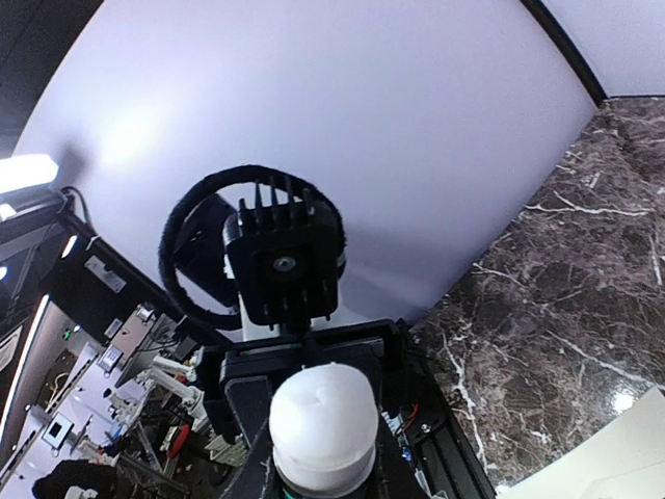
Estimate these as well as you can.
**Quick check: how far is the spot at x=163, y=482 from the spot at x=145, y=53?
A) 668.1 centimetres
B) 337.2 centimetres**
B) 337.2 centimetres

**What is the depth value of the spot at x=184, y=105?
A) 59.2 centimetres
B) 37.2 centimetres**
A) 59.2 centimetres

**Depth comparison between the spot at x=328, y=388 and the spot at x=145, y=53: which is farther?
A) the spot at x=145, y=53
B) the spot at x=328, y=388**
A) the spot at x=145, y=53

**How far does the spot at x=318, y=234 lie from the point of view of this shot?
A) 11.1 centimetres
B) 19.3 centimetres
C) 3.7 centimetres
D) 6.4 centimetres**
A) 11.1 centimetres

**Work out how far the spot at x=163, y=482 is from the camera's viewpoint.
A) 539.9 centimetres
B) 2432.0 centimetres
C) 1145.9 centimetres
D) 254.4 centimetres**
D) 254.4 centimetres

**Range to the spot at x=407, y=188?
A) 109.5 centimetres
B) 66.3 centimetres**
B) 66.3 centimetres

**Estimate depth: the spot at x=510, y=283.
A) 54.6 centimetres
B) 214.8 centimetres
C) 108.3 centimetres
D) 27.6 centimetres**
A) 54.6 centimetres

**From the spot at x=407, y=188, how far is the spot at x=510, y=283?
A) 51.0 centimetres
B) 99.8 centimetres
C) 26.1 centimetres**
C) 26.1 centimetres

